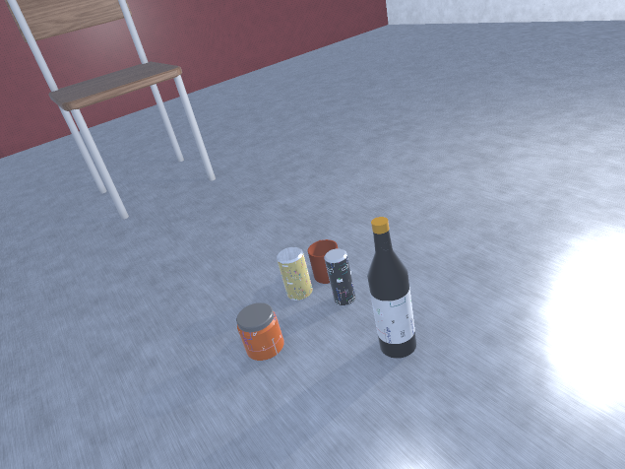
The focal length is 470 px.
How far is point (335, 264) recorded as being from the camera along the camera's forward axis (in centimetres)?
105.0

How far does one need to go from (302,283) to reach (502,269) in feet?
1.564

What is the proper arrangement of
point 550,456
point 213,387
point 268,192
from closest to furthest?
1. point 550,456
2. point 213,387
3. point 268,192

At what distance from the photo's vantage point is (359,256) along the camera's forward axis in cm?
127.7

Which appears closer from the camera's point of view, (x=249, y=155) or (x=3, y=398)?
(x=3, y=398)

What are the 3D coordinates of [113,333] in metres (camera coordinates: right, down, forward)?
(-0.512, 0.255, 1.208)

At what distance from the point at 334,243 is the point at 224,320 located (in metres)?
0.335

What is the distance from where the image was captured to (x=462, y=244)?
4.027 ft

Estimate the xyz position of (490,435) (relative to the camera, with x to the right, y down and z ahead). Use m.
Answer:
(0.292, 0.328, 0.769)

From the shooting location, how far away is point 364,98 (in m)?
2.533

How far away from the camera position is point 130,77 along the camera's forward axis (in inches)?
69.68

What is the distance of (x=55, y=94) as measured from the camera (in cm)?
179.4

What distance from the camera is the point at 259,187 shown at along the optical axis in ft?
5.923

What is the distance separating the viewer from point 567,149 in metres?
1.560

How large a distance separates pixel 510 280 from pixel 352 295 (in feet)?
1.186

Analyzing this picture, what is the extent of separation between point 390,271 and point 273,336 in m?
0.306

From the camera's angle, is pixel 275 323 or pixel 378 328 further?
pixel 275 323

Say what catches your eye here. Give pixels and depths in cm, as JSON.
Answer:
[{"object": "jar", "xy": [260, 331], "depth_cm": 97.5}, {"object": "can", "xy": [294, 273], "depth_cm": 112.1}, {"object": "bottle", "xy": [391, 296], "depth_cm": 86.4}]
